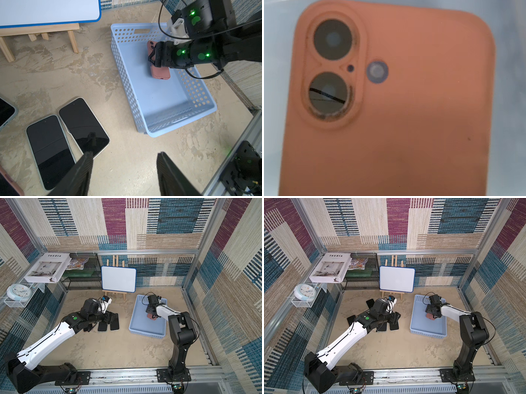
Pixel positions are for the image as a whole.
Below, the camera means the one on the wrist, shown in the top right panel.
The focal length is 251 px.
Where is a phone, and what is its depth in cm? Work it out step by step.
Position in the image: (385, 143)
Edge pixels: (282, 147), (487, 163)
Size in pixels = √((487 - 282)² + (163 - 147)²) = 206 px
Real size ≈ 6.4 cm
Distance from the camera = focal length · real size / size in pixels = 251 · 6.4 / 206 = 7.8 cm
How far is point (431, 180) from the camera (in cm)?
7.7
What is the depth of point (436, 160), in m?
0.078
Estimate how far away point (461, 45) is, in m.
0.080
